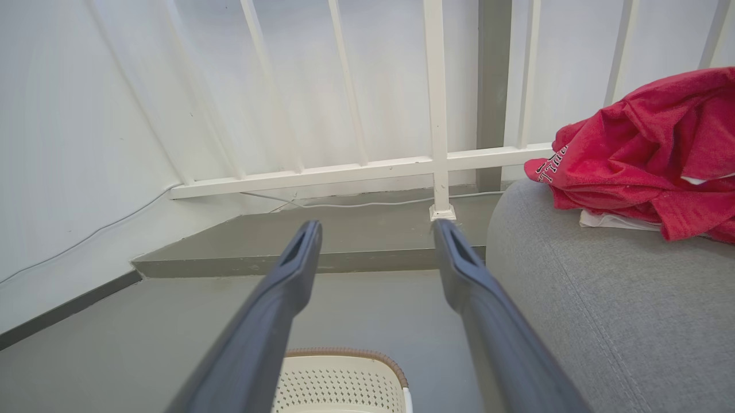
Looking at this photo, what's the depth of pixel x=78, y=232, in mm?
I'd estimate 789 mm.
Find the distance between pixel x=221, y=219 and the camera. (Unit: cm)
Looks like 102.9 cm.
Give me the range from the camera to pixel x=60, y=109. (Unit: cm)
Roughly 68.1 cm from the viewpoint.
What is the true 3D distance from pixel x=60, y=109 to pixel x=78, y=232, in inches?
~13.7 in
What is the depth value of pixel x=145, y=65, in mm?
It's 752 mm away.
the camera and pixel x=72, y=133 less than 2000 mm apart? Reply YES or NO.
YES
